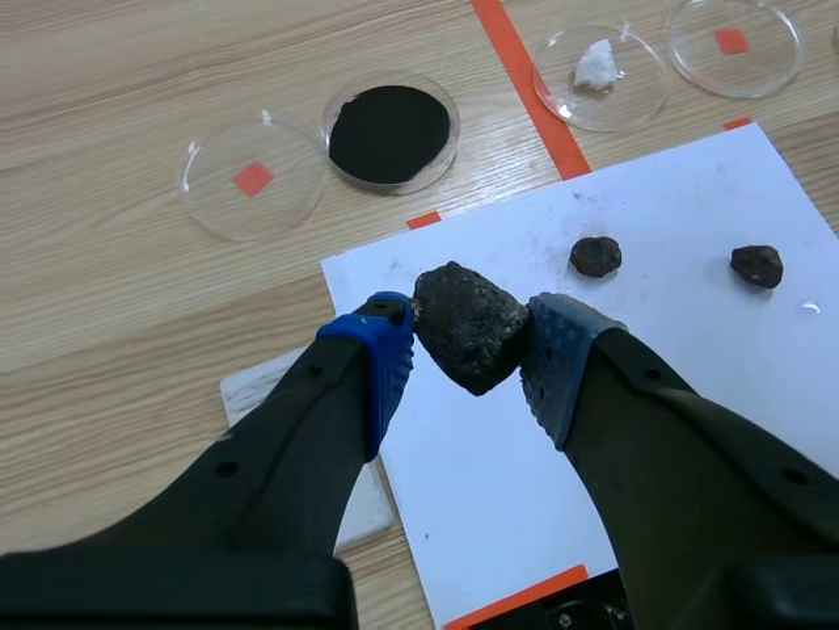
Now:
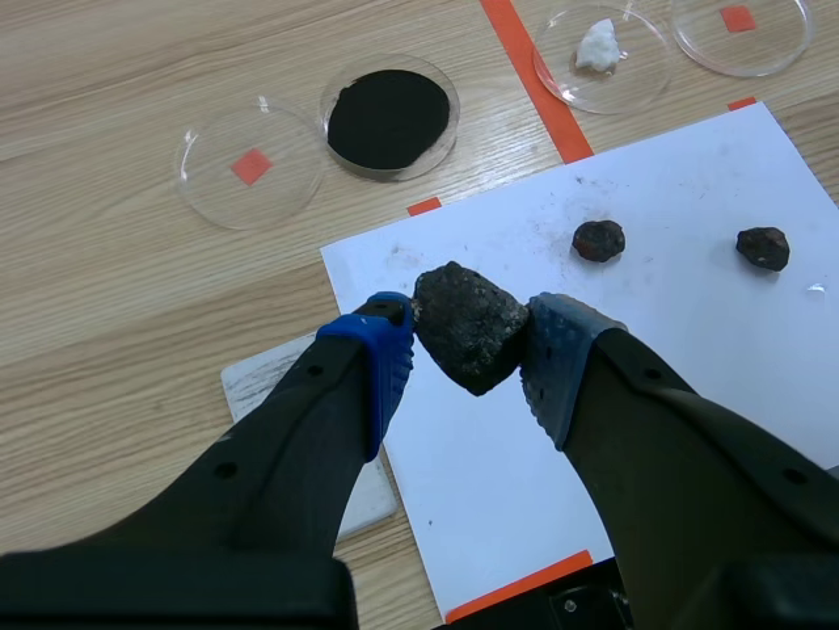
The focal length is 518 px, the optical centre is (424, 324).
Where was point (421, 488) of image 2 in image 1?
[418, 501]
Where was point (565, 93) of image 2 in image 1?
[563, 111]
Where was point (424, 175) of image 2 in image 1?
[423, 189]
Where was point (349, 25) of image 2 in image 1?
[352, 41]
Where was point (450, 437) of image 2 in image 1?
[447, 450]
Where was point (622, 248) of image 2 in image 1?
[618, 264]
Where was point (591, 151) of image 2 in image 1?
[589, 168]
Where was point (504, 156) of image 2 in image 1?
[503, 172]
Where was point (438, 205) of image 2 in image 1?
[438, 219]
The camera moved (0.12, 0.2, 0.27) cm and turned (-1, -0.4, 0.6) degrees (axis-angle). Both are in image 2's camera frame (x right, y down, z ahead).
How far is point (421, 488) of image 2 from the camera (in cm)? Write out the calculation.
Match in image 1: (418, 501)
Lens distortion: small
Without the rotation = (418, 501) rotated by (1, 0.4, -0.6) degrees = (423, 491)
Parallax in y = 491 - 488 = 3 px, too small to triangulate
Estimated depth ≈ 26.0 cm
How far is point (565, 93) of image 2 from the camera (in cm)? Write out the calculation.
Match in image 1: (563, 111)
Lens distortion: small
Without the rotation = (563, 111) rotated by (1, 0.4, -0.6) degrees = (566, 98)
Parallax in y = 98 - 93 = 5 px, too small to triangulate
Estimated depth ≈ 33.5 cm
